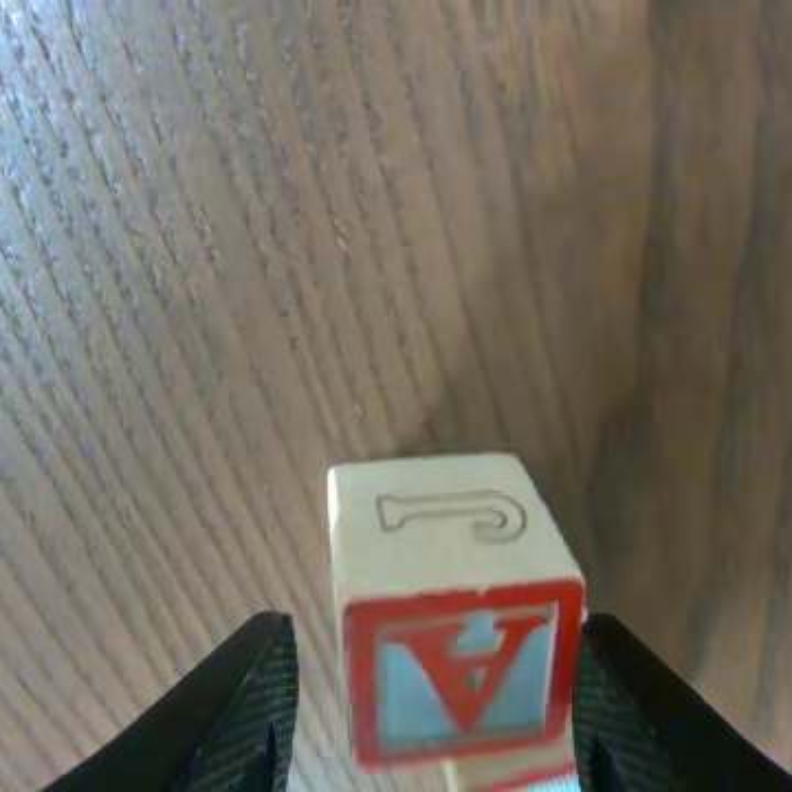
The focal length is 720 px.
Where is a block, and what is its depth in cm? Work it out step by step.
Position in the image: (458, 581)
Edge pixels: (339, 619), (584, 590)
Apparent span = √((584 − 339)² + (619 − 590)²) = 247 px
True span ≈ 3.0 cm
Distance from the camera = focal length × true span / apparent span = 720 × 3.0 / 247 = 8.7 cm
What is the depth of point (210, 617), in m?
0.12
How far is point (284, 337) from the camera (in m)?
0.10
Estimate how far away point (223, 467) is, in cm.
10.5
